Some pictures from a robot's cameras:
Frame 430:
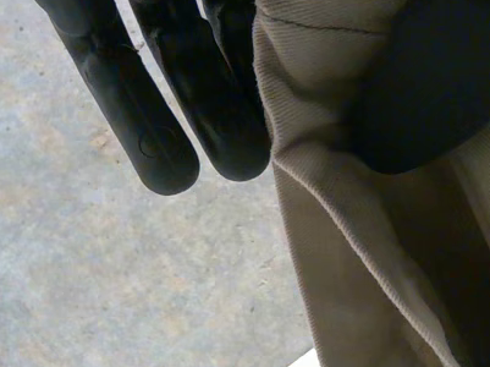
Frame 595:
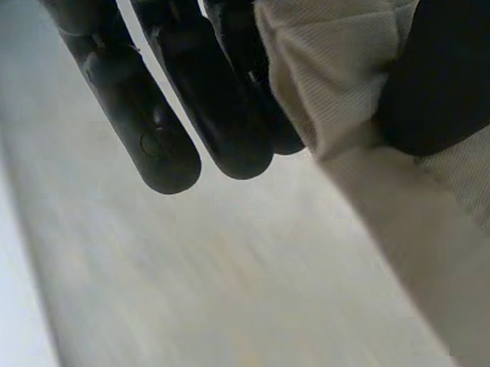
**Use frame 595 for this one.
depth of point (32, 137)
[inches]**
34.8

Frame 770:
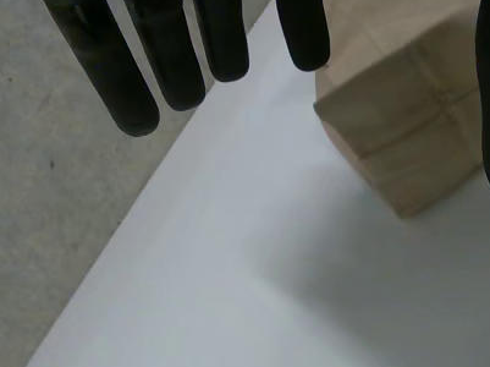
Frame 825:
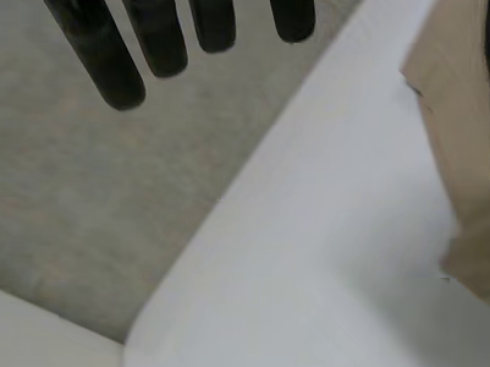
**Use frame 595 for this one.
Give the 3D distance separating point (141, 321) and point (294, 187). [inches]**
10.5

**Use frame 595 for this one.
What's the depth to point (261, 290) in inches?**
23.6

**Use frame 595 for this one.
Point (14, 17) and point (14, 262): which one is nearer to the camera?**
point (14, 262)

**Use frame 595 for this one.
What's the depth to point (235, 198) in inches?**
26.7

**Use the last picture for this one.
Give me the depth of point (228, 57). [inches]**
25.1

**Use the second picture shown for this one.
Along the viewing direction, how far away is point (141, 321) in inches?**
25.2

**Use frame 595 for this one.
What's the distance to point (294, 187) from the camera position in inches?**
25.7

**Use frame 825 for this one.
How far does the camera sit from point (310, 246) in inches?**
16.9

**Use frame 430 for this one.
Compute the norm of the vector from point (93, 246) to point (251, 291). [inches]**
8.7

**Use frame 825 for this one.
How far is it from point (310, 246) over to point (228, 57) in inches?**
12.4

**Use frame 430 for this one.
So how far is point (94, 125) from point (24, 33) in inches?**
5.7

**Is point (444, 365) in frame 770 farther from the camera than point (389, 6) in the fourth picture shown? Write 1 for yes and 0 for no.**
0

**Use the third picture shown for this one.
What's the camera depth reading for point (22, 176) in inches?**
21.5

